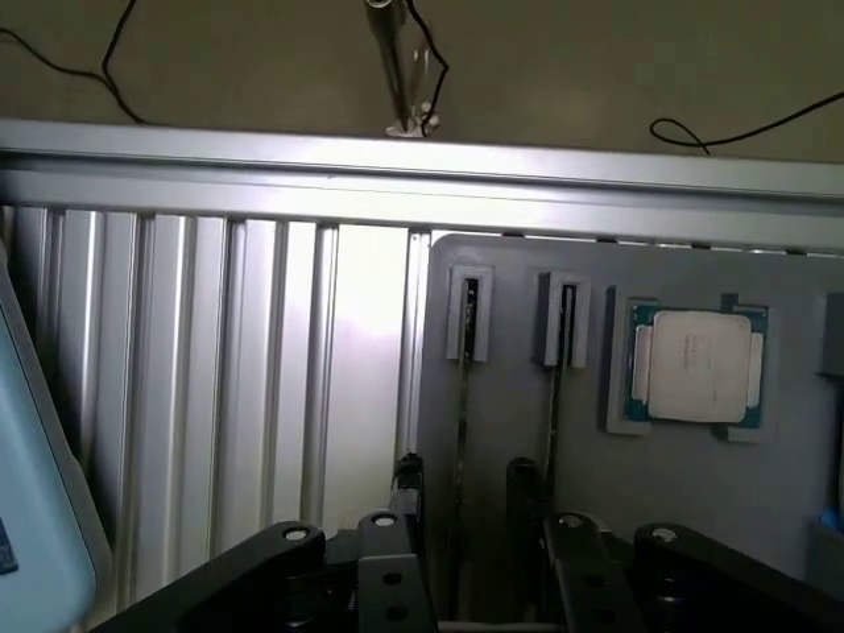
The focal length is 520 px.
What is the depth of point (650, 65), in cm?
106.0
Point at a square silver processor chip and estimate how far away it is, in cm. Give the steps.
Pixel: (699, 372)
Opposite edges: (700, 421), (706, 311)
Size in the image = sqrt((706 - 700)**2 + (421 - 311)**2) = 110 px
Physical size ~ 4.2 cm
Depth = focal length * physical size / size in the image = 520 * 4.2 / 110 = 19.9 cm
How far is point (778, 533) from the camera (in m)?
0.209
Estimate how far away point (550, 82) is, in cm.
106.0
